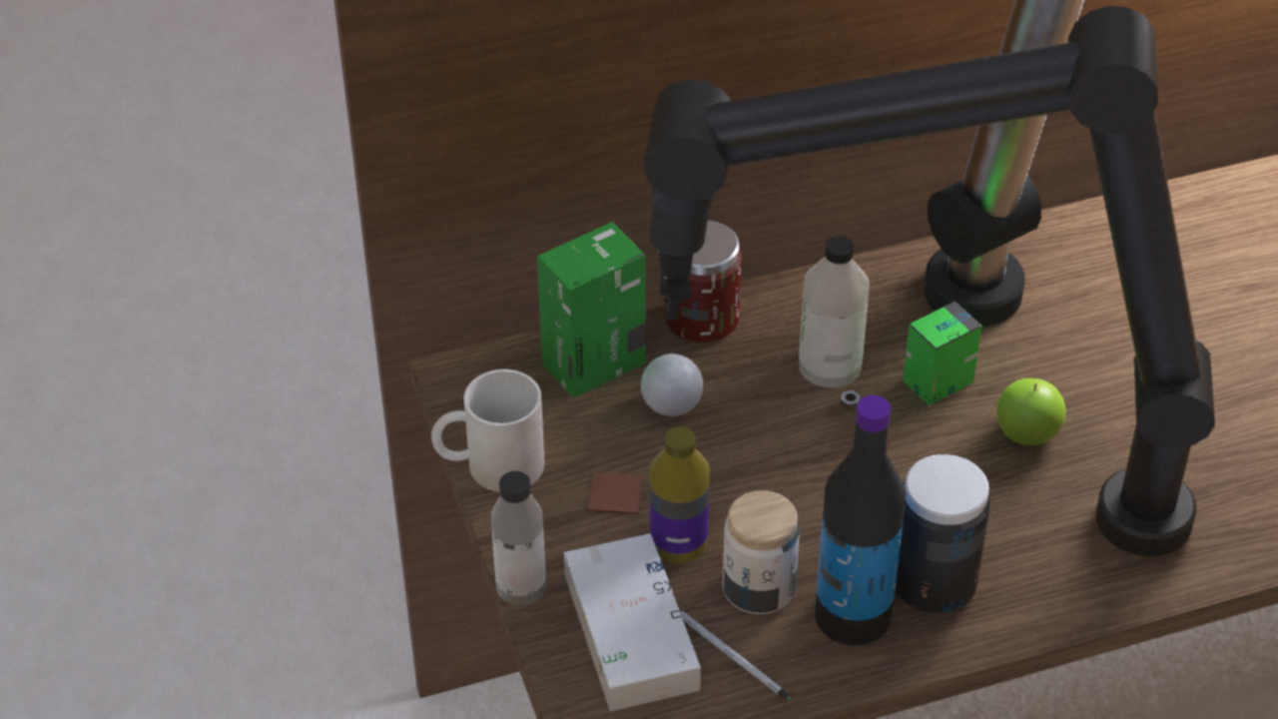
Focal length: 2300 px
Estimate depth: the nut at column 852, row 396. Use m.
Answer:
2.49 meters
I'm wondering how far the nut at column 852, row 396 is from the jar at column 760, row 552. Use m.
Answer:
0.33 meters
Estimate the camera's range to the jar at column 760, row 552. Use m.
Answer:
2.22 meters
Pixel column 117, row 155 is less than 2.2 meters from camera, true?
Answer:
nope
Compute the depth of pixel column 621, row 496 in camera coordinates. Use m.
Answer:
2.40 meters
